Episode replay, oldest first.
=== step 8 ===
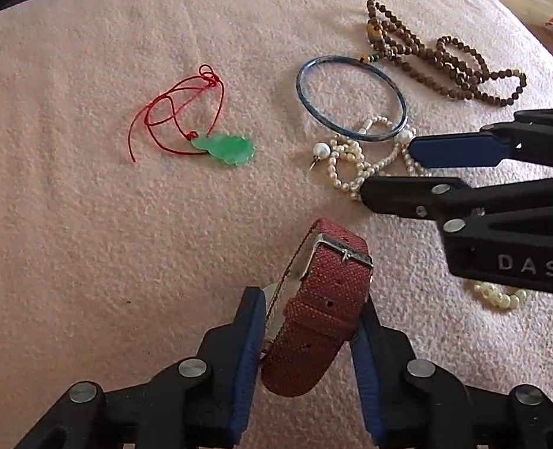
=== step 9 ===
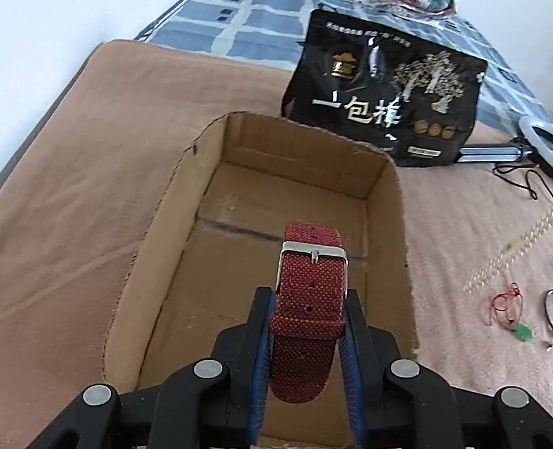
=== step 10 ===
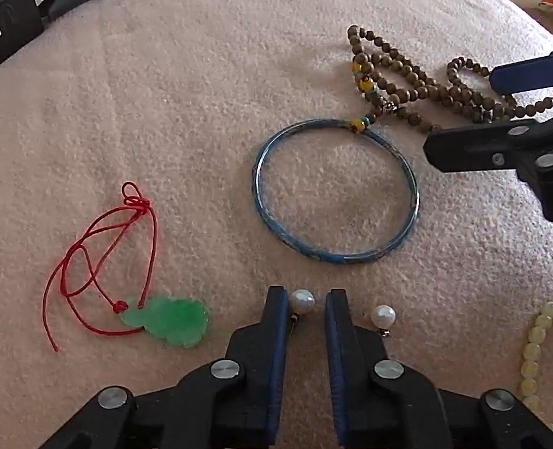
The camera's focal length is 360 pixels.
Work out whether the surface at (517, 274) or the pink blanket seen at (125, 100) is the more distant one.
pink blanket seen at (125, 100)
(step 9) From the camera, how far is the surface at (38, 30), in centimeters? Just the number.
29.1
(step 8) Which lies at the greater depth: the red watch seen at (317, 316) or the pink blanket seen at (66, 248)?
pink blanket
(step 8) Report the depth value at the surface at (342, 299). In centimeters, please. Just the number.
9.8
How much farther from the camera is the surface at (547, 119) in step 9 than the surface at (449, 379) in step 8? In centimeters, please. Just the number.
67.4
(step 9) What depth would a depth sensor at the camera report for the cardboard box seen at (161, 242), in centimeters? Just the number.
24.1
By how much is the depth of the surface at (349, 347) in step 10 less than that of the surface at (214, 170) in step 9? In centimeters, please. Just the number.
25.2
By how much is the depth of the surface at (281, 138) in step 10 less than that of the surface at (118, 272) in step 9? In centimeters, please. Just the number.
10.5
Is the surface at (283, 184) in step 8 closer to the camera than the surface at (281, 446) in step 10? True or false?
False
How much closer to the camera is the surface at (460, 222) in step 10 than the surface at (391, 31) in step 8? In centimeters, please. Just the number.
10.3
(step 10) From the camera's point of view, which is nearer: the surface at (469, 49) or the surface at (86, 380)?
surface at (86, 380)
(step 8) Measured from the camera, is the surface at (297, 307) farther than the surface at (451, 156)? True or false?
False
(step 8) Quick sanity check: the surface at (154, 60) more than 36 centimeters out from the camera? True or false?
False
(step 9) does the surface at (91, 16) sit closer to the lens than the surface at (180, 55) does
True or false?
True
